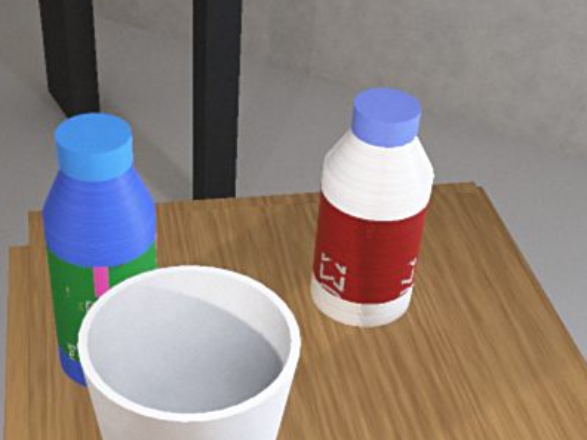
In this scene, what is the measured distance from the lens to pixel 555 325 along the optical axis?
503mm

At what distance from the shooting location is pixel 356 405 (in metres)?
0.450

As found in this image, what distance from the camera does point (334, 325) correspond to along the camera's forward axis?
0.492m

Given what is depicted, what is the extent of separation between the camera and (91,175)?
38.5 centimetres

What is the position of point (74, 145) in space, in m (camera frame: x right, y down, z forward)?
(-0.085, -0.029, 0.383)

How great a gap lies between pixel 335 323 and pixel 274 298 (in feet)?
0.447

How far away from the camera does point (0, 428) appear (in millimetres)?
2087

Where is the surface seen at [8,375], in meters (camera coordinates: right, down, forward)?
(-0.137, 0.074, 0.465)

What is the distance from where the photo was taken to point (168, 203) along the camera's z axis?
56.3 cm

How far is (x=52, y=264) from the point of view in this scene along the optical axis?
0.414 meters

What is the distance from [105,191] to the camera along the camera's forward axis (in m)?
0.391
